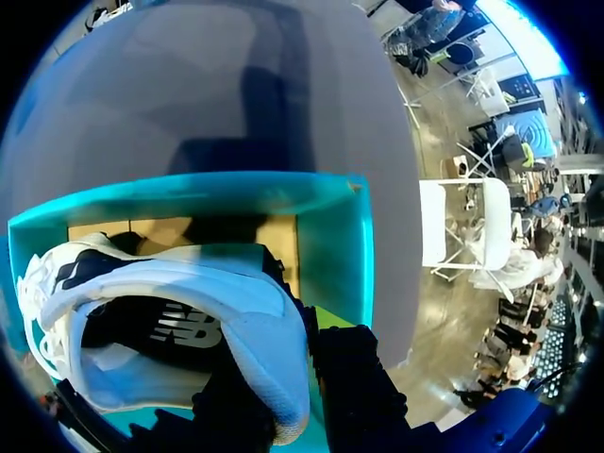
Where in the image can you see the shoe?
(189, 321)

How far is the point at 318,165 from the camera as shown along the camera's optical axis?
0.832 ft

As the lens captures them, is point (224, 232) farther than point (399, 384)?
No

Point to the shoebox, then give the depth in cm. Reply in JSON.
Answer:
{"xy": [329, 246], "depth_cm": 15.5}

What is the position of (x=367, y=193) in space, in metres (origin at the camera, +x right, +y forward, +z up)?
(0.039, 0.111, 0.022)

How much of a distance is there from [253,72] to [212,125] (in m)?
0.112

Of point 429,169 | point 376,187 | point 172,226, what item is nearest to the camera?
point 172,226

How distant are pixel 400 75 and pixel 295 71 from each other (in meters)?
1.933

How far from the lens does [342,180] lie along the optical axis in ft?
0.346

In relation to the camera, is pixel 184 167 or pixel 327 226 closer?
pixel 327 226

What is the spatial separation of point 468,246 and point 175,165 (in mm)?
1761

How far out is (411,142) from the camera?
0.310 meters

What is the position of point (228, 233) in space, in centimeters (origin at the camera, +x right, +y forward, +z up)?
(-8.2, 21.8, -0.3)

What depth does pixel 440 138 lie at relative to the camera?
1.452 m

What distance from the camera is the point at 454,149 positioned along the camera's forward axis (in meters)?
1.535

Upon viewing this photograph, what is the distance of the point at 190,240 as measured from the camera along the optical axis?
204 millimetres

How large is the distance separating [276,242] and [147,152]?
210 mm

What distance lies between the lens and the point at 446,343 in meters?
1.629

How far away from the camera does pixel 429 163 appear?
137.9cm
